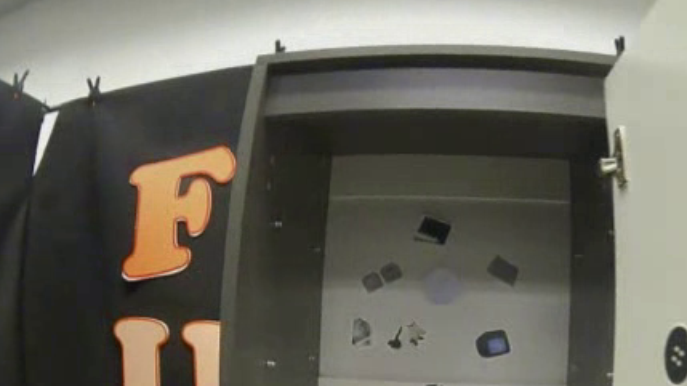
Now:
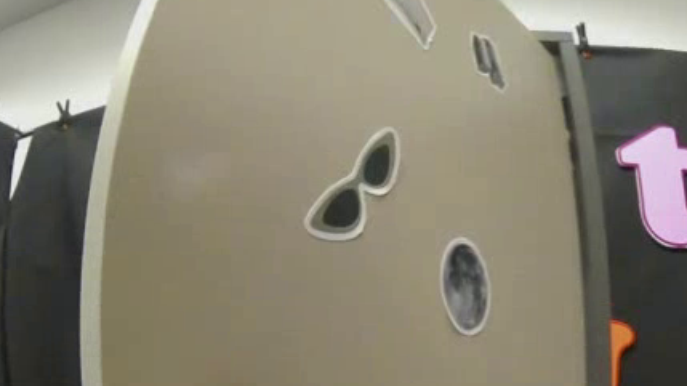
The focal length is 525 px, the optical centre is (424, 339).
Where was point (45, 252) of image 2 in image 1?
[69, 228]
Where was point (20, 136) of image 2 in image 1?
[47, 111]
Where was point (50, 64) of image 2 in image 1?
[82, 39]
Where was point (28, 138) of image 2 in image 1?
[54, 113]
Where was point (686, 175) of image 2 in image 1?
out of view
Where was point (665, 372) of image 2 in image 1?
out of view
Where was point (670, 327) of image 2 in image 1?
out of view
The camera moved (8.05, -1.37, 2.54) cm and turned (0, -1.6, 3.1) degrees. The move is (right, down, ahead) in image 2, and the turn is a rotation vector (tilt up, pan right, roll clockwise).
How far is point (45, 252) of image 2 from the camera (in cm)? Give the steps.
In image 1: (69, 228)
Lens distortion: too large to triangulate
Estimated depth ≈ 95.4 cm
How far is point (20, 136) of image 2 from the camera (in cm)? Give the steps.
In image 1: (47, 111)
Lens distortion: too large to triangulate
Estimated depth ≈ 94.8 cm
